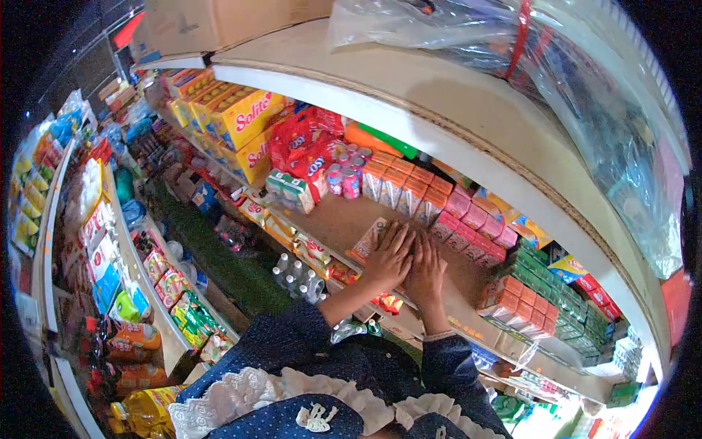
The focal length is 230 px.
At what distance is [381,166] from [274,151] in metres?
0.300

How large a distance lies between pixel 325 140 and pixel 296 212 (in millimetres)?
212

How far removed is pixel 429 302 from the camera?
0.418 meters

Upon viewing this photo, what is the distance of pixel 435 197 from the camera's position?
0.488 metres

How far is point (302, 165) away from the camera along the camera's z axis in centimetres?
53.0

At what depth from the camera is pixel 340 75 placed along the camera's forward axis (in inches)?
6.48

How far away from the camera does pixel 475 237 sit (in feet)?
1.583

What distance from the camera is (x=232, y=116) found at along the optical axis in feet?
1.417

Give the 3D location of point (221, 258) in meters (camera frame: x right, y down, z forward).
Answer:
(-0.932, 0.227, 1.378)

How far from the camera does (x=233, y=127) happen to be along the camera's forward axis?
457mm

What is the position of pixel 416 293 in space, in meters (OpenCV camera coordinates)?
(0.130, 0.138, 0.439)

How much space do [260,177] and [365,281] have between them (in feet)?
1.404

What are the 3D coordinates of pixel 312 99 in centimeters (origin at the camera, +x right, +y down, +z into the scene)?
(-4.1, -12.8, 20.0)

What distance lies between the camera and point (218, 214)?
1.405 m

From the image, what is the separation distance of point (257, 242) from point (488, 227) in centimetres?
135.6

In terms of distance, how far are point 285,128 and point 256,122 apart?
3.34 inches

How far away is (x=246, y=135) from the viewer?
51.6 cm
